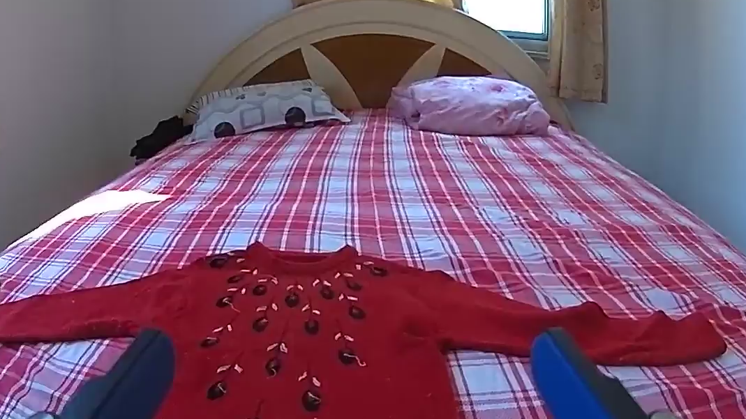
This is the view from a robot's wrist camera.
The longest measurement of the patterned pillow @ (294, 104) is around 0.52 m.
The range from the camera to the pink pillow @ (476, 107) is 1.49 m.
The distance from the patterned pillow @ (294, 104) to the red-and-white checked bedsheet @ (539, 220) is 1.08 m.
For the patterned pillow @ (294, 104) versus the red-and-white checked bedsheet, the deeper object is the patterned pillow.
